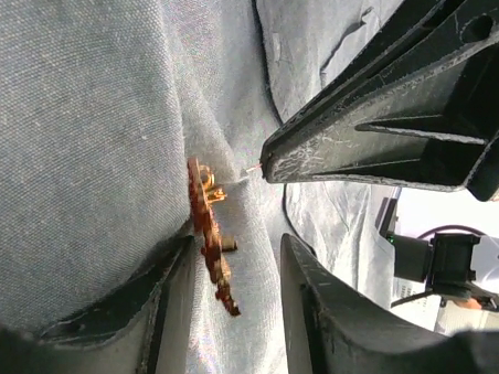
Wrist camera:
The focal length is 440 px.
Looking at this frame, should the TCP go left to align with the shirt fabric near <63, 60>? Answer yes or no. Yes
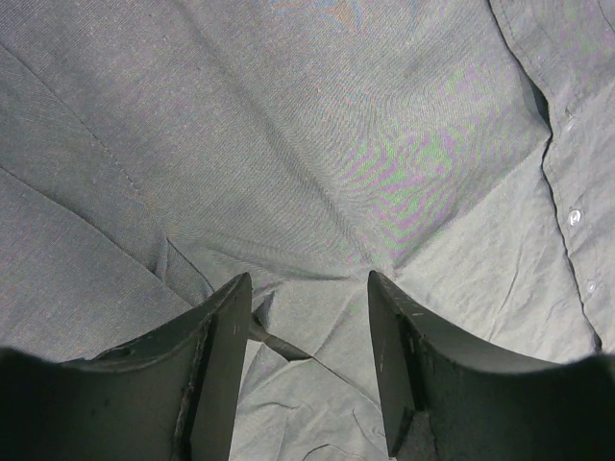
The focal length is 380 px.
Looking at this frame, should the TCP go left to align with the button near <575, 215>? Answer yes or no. No
